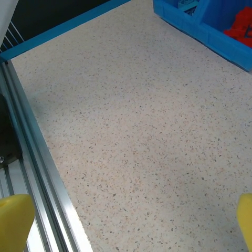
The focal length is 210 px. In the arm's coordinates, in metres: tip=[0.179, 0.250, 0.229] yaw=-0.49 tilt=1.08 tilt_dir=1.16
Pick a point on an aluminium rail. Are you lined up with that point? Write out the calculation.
Aluminium rail: at (42, 168)
Where the gripper would land if it went straight down: (158, 247)
Gap right in the picture ≈ -0.200 m
Gap up in the picture ≈ 0.127 m
Picture right, in the arm's axes = (cos(yaw), sin(yaw)) = (cos(-0.49), sin(-0.49)) = (0.882, -0.471)
Picture up, in the arm's axes = (-sin(yaw), cos(yaw)) = (0.471, 0.882)
Move = gap right × picture right + gap up × picture up = -0.200 × (0.882, -0.471) + 0.127 × (0.471, 0.882) = (-0.117, 0.206) m
Target = tip + move = (0.179, 0.250) + (-0.117, 0.206) = (0.062, 0.456) m
Distance to move = √((-0.117)² + 0.206²) = 0.237 m
Lined up (within 0.02 m)? 0.237 ≥ 0.02, so no
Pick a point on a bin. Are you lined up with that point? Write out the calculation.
Bin: at (225, 42)
Where the gripper would land if it went straight down: (158, 247)
Gap right in the picture ≈ 0.155 m
Gap up in the picture ≈ 0.333 m
Picture right, in the arm's axes = (cos(yaw), sin(yaw)) = (cos(-0.49), sin(-0.49)) = (0.882, -0.471)
Picture up, in the arm's axes = (-sin(yaw), cos(yaw)) = (0.471, 0.882)
Move = gap right × picture right + gap up × picture up = 0.155 × (0.882, -0.471) + 0.333 × (0.471, 0.882) = (0.294, 0.221) m
Target = tip + move = (0.179, 0.250) + (0.294, 0.221) = (0.473, 0.471) m
Distance to move = √(0.294² + 0.221²) = 0.368 m
Lined up (within 0.02 m)? 0.368 ≥ 0.02, so no
